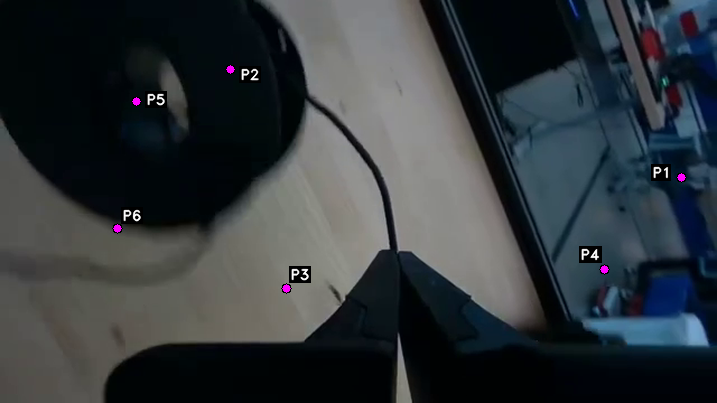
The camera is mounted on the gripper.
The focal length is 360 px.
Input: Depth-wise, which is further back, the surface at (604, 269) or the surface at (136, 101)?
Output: The surface at (604, 269).
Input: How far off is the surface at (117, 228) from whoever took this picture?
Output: 0.5 ft.
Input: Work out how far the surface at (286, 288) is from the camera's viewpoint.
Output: 0.6 ft.
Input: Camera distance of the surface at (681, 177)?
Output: 11.3 ft.
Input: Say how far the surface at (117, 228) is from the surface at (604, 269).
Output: 12.3 ft.
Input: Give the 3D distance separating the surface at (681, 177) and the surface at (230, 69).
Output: 15.0 ft.
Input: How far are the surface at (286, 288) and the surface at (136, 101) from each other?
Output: 0.4 ft.
